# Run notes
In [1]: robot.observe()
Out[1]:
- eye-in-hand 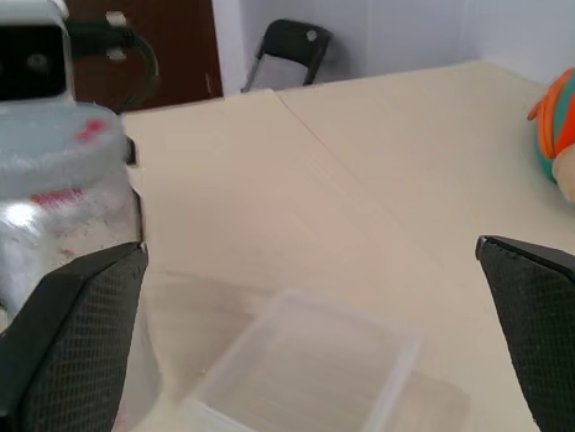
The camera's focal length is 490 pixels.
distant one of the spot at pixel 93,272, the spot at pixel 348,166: the spot at pixel 348,166
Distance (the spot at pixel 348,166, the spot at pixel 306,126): 5.0 in
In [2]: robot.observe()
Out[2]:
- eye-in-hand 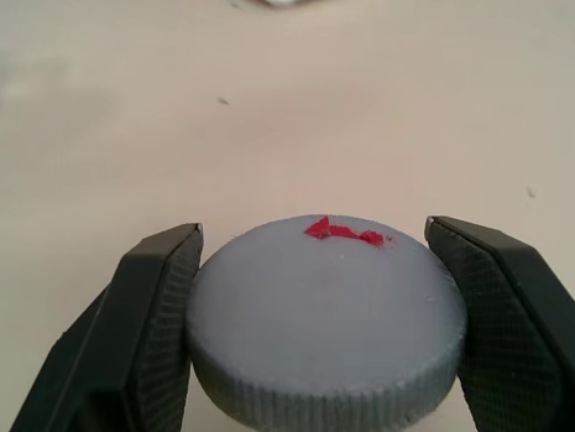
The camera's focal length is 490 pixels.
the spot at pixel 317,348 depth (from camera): 2.8 in
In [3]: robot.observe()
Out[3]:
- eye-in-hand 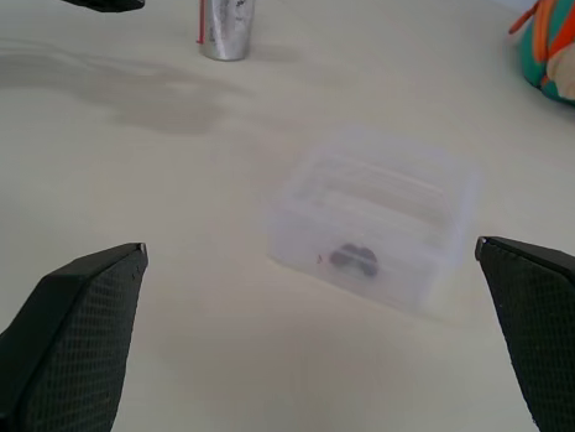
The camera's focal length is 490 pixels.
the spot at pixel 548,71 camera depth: 19.0 in
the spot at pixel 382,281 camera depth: 10.6 in
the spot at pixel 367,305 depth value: 10.4 in
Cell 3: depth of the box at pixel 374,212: 12.8 in
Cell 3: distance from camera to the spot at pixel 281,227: 11.3 in
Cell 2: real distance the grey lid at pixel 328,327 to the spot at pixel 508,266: 1.1 in
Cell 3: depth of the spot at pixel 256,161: 13.9 in
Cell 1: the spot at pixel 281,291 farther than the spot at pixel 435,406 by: 3.5 in
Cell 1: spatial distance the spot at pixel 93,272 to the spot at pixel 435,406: 10.3 in
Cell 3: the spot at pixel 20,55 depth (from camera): 16.9 in
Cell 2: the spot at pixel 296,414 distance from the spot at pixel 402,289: 1.1 in
